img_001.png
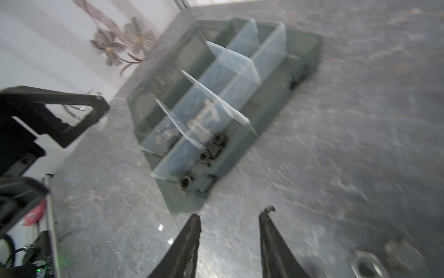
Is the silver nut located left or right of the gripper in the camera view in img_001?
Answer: right
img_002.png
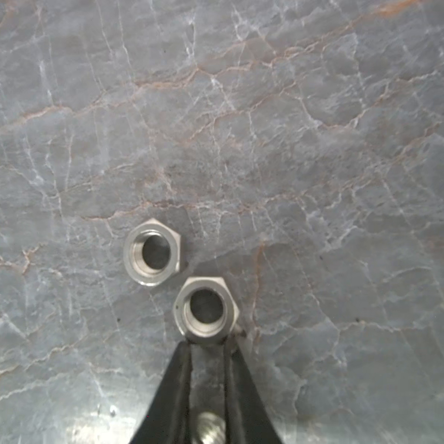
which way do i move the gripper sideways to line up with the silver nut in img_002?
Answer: left
